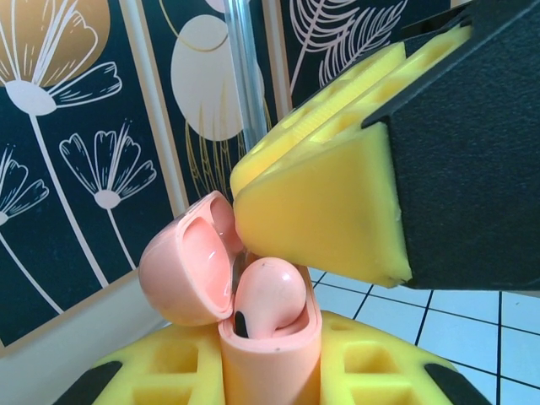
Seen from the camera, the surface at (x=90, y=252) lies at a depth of 516 mm.
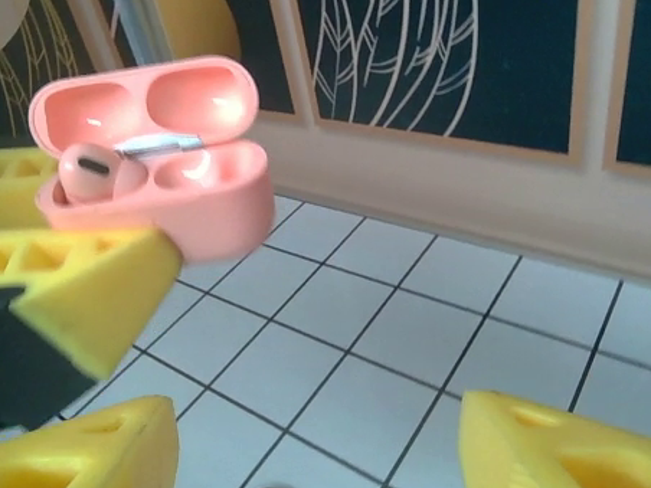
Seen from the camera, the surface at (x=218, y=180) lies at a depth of 144 mm.
